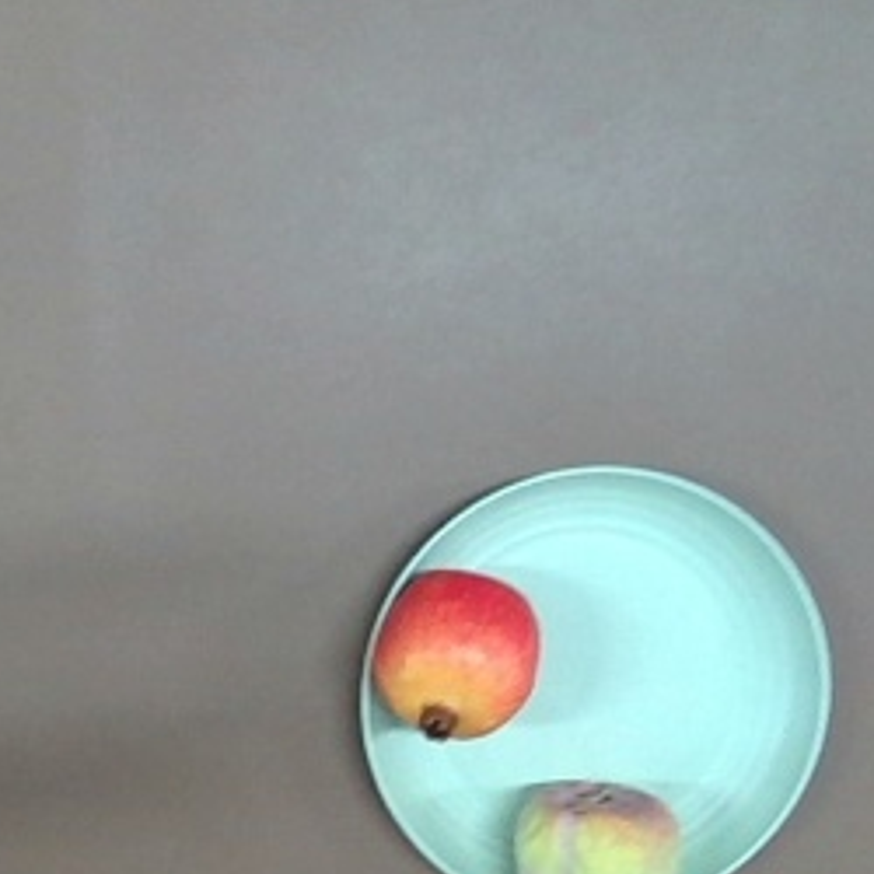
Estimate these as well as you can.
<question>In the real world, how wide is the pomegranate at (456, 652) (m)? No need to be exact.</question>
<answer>About 0.07 m.</answer>
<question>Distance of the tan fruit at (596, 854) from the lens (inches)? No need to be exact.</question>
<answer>About 24 in.</answer>
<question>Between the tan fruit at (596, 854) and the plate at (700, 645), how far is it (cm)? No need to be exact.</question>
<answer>About 12 cm.</answer>
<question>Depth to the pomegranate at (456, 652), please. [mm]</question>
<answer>About 579 mm.</answer>
